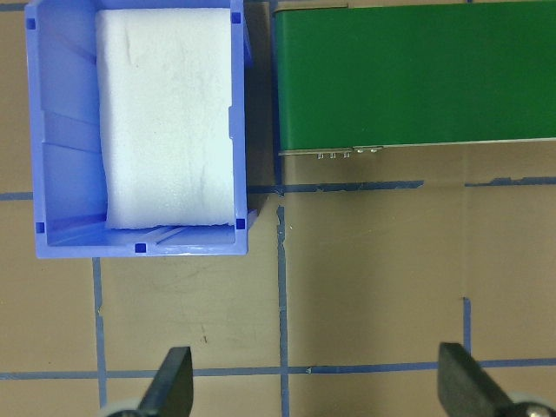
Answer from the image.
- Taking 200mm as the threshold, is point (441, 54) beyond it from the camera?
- Yes.
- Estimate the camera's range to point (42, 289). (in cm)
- It's roughly 52.1cm from the lens.
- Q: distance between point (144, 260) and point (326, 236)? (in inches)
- Looks like 9.3in.
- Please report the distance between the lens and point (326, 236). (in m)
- I'd estimate 0.515m.
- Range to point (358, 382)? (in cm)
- Looks like 52.8cm.
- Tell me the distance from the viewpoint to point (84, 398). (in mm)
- Somewhere near 530mm.
